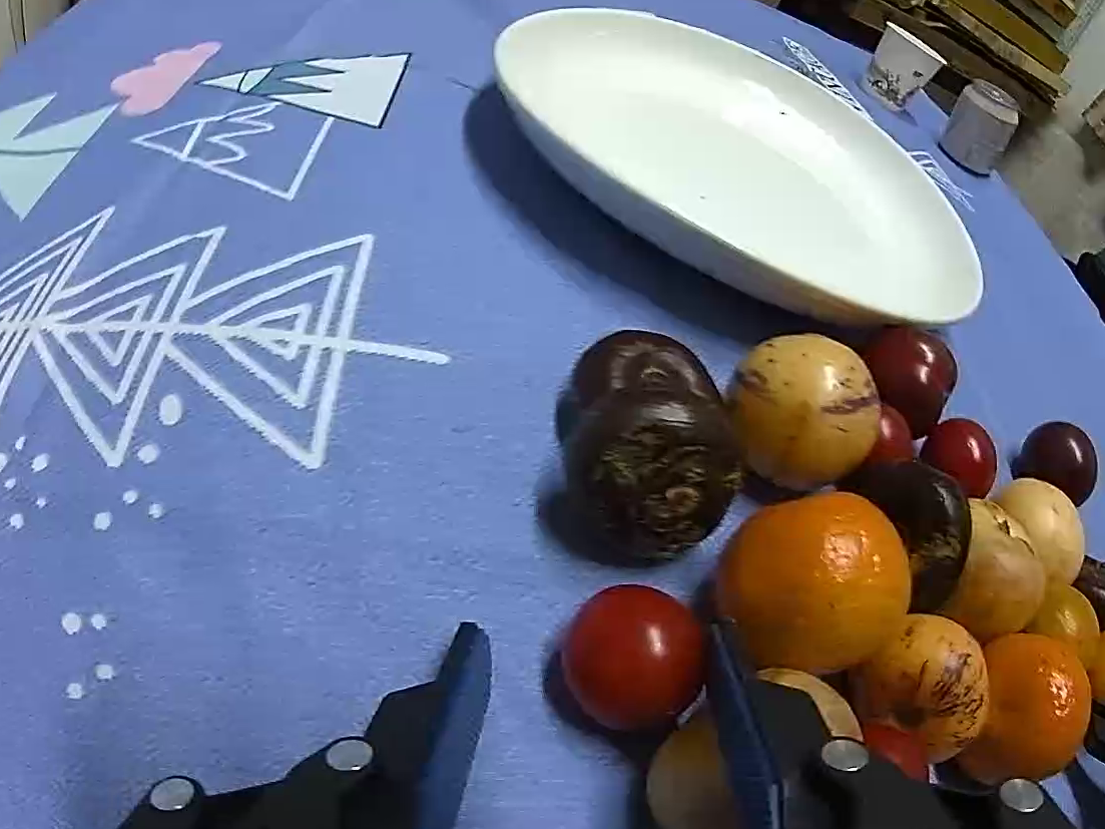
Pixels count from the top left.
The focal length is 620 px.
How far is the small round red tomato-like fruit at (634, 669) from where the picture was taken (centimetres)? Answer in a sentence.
Along the camera's viewing axis, the small round red tomato-like fruit at (634, 669) is 11.4 centimetres out.
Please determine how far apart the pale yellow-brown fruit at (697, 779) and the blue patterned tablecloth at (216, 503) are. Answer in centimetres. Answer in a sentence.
The real-world distance between the pale yellow-brown fruit at (697, 779) and the blue patterned tablecloth at (216, 503) is approximately 12.1 centimetres.
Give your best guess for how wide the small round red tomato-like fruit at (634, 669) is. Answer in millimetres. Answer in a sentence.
The small round red tomato-like fruit at (634, 669) measures 30 millimetres across.
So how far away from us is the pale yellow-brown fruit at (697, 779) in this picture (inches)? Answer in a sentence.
Along the camera's viewing axis, the pale yellow-brown fruit at (697, 779) is 4.1 inches out.
